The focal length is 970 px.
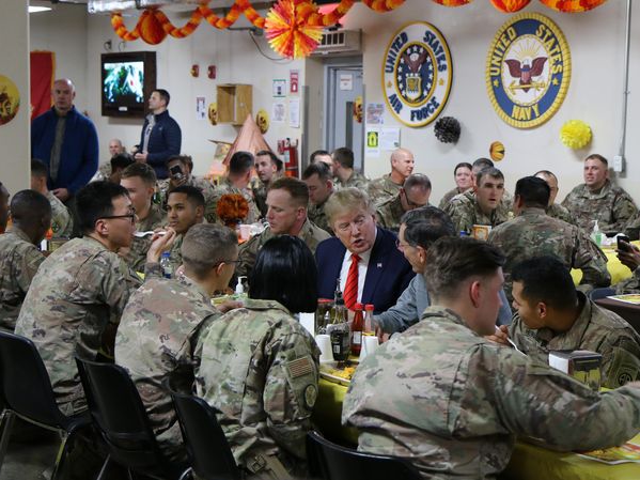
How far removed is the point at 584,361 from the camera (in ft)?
10.5

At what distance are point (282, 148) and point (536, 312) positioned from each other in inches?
405

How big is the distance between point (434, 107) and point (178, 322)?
870 cm

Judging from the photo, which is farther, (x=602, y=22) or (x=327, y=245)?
(x=602, y=22)

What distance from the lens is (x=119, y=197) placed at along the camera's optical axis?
189 inches

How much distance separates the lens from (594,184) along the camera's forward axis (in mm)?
10060

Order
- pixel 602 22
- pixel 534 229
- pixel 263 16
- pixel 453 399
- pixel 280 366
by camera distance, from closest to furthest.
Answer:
pixel 453 399, pixel 280 366, pixel 534 229, pixel 602 22, pixel 263 16

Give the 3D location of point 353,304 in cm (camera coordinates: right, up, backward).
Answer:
(18, -35, -528)

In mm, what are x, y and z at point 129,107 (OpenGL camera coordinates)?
(-3186, 2220, -16236)

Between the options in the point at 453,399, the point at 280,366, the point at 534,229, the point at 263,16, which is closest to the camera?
the point at 453,399

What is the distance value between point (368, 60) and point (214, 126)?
329cm

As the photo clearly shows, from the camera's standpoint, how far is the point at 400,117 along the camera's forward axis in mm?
12458

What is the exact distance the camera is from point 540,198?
6507 millimetres

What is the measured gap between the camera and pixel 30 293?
453 cm

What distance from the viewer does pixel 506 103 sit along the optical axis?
11.1 m

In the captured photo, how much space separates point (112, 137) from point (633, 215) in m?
9.83

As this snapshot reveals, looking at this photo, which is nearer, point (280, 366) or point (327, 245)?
point (280, 366)

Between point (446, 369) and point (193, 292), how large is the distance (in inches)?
58.3

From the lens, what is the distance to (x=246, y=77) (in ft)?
47.8

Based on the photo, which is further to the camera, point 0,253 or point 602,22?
point 602,22

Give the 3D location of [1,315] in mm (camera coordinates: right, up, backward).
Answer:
(-1753, -418, -5332)

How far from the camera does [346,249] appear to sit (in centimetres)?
549

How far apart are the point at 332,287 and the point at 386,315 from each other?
64cm
